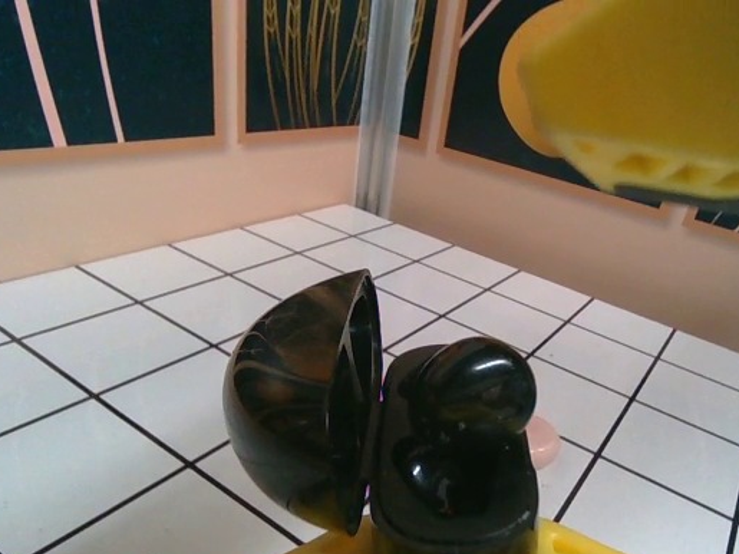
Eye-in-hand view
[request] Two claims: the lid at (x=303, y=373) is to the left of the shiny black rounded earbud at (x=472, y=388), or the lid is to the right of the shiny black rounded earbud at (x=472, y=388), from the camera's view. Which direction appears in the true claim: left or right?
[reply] left
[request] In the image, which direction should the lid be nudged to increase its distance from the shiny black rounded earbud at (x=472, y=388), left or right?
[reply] left
